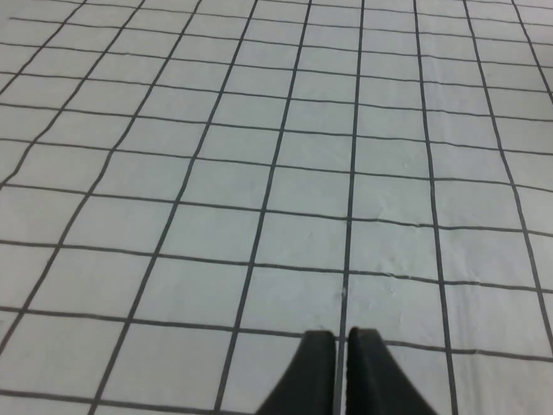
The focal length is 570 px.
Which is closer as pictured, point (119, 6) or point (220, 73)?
point (220, 73)

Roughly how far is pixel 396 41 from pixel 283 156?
0.190 metres

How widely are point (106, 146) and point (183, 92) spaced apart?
0.076 m

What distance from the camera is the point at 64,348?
258 millimetres

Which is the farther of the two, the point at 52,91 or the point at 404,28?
the point at 404,28

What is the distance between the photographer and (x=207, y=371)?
0.248 metres

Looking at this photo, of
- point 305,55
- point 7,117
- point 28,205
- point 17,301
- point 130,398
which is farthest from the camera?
point 305,55

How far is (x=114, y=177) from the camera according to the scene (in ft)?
1.133

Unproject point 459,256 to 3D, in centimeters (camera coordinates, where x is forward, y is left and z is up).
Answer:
(29.7, -9.8, -2.6)

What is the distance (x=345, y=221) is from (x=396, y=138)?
0.300 ft

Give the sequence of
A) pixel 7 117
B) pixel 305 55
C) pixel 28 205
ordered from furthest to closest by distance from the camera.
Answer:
1. pixel 305 55
2. pixel 7 117
3. pixel 28 205

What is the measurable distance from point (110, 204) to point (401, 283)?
0.168m

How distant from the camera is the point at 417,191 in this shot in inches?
13.23

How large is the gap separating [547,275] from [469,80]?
7.92 inches

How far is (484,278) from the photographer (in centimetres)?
28.6

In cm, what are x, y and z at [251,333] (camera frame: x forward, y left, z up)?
(26.2, 1.2, -5.8)

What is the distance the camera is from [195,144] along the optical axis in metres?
0.371

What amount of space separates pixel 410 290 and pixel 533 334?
0.061 meters

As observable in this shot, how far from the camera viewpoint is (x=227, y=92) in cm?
41.8

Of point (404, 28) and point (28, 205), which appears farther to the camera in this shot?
point (404, 28)

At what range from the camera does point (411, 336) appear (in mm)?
260

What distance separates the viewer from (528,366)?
0.812ft

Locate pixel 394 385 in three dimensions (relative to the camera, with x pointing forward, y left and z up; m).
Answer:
(0.089, -0.019, -0.029)
